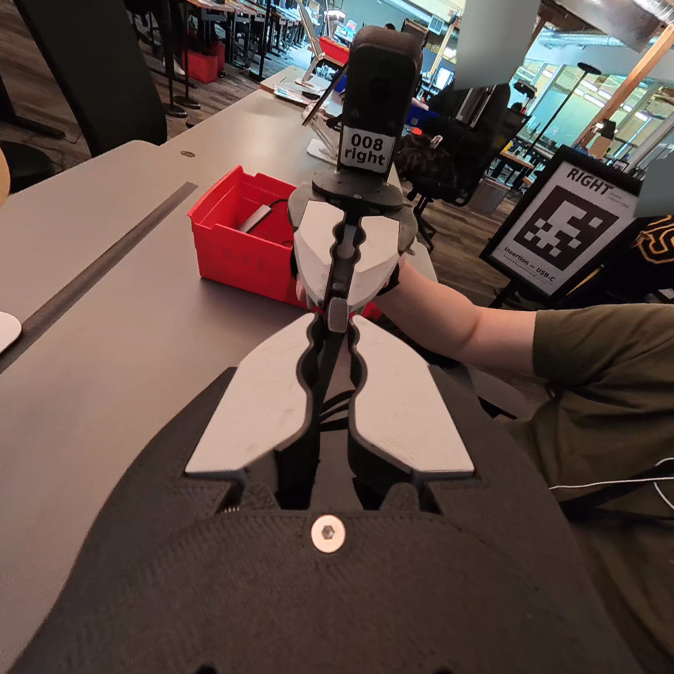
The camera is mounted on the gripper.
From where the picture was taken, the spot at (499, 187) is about 370 centimeters away.
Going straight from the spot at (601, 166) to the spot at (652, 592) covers 76 centimeters.
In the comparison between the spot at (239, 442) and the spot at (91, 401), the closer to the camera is the spot at (239, 442).
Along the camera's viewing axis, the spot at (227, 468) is 6 centimeters out.
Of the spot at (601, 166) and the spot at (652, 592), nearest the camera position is the spot at (652, 592).
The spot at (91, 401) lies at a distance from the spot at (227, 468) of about 30 centimeters.
